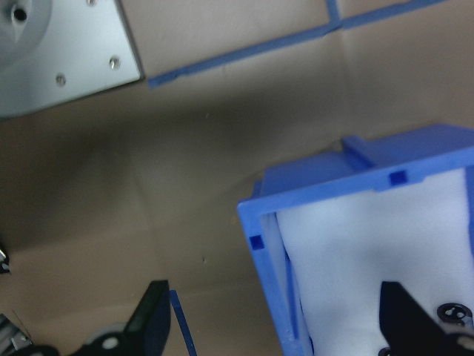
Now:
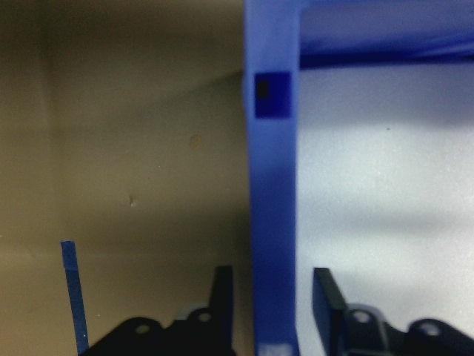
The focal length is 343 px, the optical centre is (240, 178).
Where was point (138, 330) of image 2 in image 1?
on the gripper
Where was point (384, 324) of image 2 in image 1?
on the gripper
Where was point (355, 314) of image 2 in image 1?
on the gripper
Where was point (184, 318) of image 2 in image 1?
on the gripper
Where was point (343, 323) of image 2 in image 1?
on the gripper
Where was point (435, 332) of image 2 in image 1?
on the gripper
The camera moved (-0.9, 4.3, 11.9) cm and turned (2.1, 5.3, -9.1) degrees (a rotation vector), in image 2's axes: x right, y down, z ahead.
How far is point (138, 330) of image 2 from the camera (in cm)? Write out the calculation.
Match in image 1: it moves with the camera, so can't triangulate
Estimated depth: about 10.4 cm
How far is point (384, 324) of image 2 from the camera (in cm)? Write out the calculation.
Match in image 1: it moves with the camera, so can't triangulate
Estimated depth: about 10.8 cm
